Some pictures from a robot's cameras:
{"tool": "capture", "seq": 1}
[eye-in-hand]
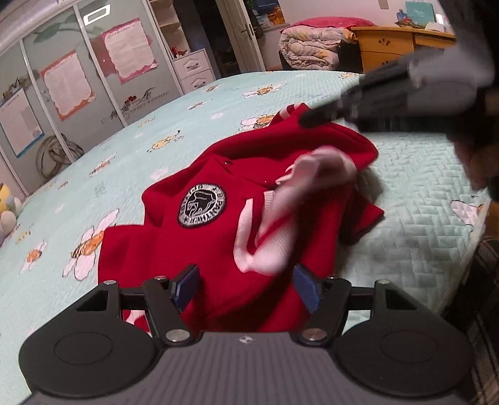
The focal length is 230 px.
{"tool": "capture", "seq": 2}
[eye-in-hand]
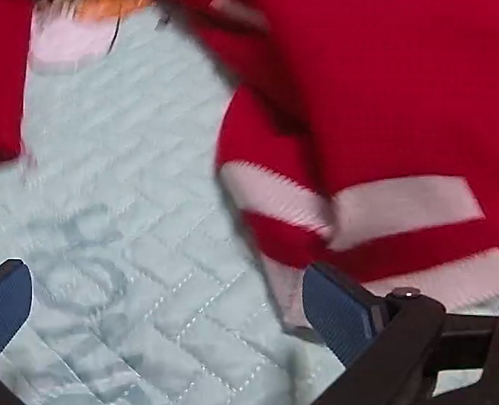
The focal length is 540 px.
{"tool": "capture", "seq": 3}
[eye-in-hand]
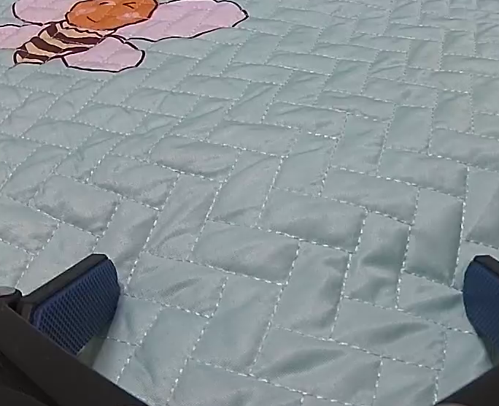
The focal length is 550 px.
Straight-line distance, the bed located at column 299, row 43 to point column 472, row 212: 11.7 cm.
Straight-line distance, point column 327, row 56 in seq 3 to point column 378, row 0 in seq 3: 6.9 cm.
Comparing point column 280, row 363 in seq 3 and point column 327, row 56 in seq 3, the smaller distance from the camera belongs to point column 280, row 363 in seq 3.
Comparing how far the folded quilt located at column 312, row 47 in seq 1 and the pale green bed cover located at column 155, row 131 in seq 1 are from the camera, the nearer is the pale green bed cover.
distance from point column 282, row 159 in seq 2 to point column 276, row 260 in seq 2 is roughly 4.5 cm
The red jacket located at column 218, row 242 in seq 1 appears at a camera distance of 21.4 cm.
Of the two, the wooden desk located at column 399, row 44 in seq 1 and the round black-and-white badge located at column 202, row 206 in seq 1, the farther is the wooden desk.
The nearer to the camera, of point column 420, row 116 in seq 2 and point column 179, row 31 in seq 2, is point column 420, row 116 in seq 2.
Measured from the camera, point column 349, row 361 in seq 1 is 4.8 cm away.
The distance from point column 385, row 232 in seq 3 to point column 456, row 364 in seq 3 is 4.5 cm.
